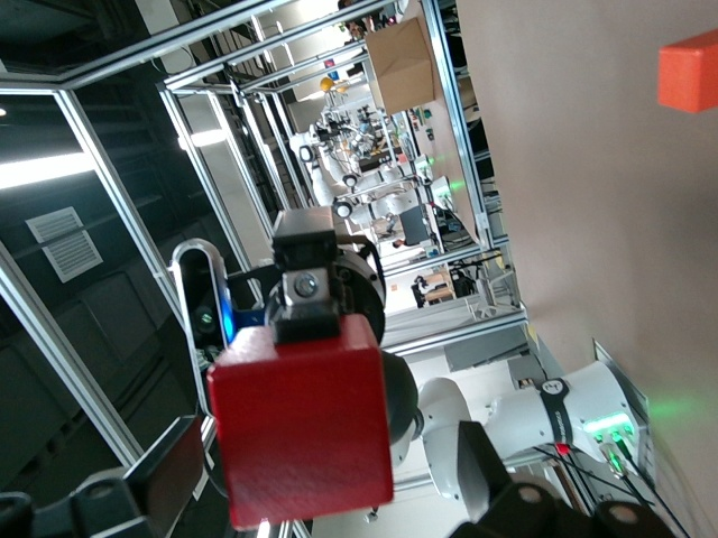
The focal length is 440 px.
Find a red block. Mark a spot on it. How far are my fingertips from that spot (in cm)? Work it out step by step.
Where the fingertips would meet: at (333, 428), depth ~ 16.4 cm
Red block: at (297, 408), depth ~ 14.9 cm
Ahead = object depth - fingertip depth = 14.9 - 16.4 = -1.5 cm
Right of the fingertips ~ -1.1 cm
Down from the fingertips ~ -1.2 cm
Total distance = sqrt(ahead**2 + right**2 + down**2) = sqrt((-1.5)**2 + (-1.1)**2 + (-1.2)**2) = 2.2 cm
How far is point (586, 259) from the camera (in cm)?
81.3
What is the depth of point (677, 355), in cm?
58.8
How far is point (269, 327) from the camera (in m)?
0.19
